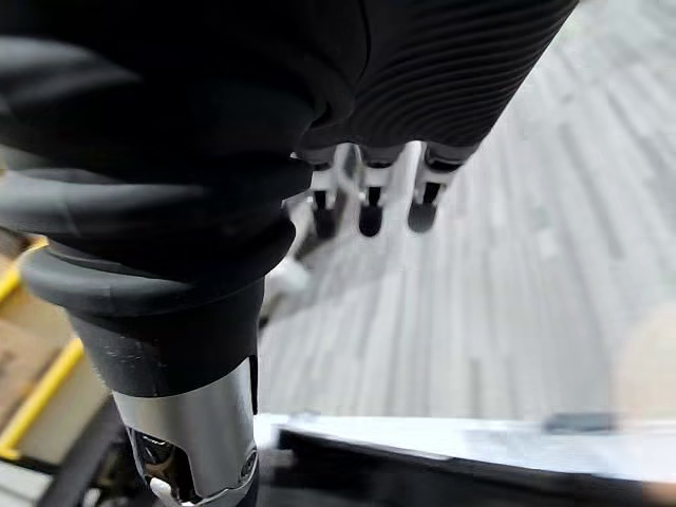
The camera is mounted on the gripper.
When the surface at (420, 207) and the surface at (249, 271) are compared by distance to the camera, the closer is the surface at (249, 271).
The range from the camera to the surface at (504, 99) is 7 cm.
The camera sees the surface at (447, 141) at a depth of 9 cm.
Seen from the camera, the surface at (229, 313) lies at a depth of 7 cm.
